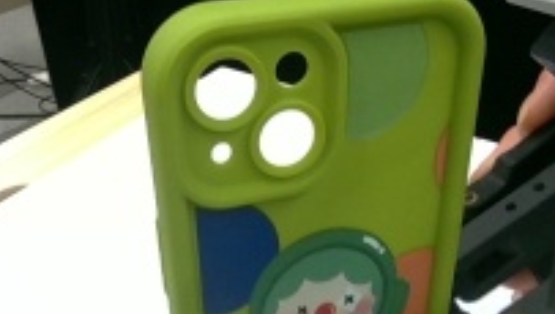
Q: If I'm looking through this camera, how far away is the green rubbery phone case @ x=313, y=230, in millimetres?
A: Maybe 140 millimetres.
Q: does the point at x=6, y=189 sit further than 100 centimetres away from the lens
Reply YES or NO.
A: NO
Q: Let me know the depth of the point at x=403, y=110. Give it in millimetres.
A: Looks like 136 millimetres.
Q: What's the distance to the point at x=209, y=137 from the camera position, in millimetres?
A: The depth is 120 millimetres.
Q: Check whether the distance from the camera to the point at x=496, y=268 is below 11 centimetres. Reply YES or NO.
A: NO
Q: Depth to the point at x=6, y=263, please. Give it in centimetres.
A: Around 34.8 centimetres.
